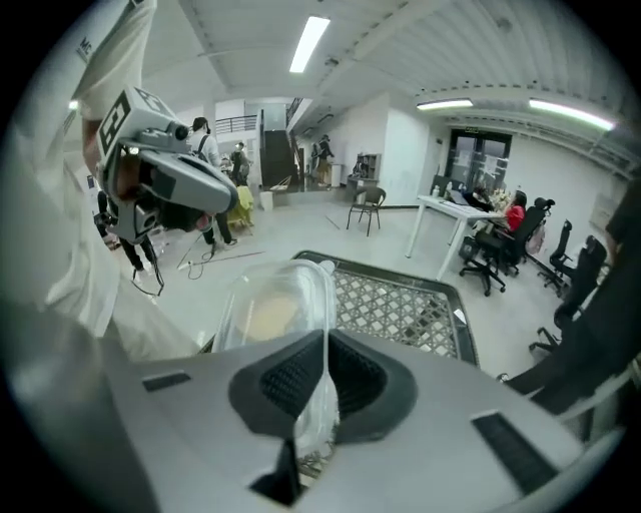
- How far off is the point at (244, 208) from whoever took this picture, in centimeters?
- Roughly 196.5cm.
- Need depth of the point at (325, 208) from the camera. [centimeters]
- Roughly 339.8cm.
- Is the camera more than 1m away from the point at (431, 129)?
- Yes.
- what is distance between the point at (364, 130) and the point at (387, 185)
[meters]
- Roughly 1.657m.
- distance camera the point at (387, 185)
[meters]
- Roughly 3.389m.
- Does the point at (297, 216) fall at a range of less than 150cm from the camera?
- No.
